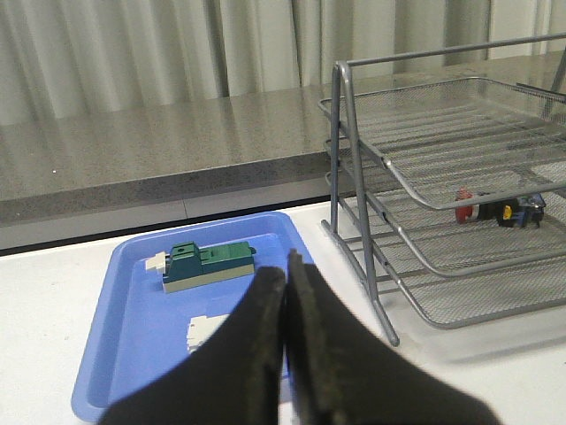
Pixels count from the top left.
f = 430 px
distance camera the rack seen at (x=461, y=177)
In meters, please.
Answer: 0.485 m
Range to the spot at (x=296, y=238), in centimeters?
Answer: 60.0 cm
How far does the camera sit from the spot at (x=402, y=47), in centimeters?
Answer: 134.0 cm
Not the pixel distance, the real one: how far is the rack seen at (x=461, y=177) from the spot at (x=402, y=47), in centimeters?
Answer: 97.2 cm
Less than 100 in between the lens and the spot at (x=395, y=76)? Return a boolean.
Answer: True
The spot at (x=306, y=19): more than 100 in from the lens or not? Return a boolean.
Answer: False
